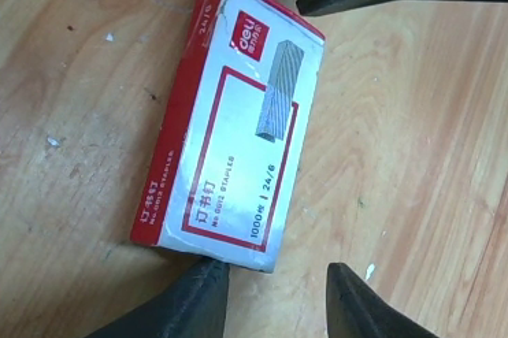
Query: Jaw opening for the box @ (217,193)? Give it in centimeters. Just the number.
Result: 3.7
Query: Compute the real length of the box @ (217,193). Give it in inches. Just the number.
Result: 2.7
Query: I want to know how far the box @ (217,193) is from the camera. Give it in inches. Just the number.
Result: 5.2
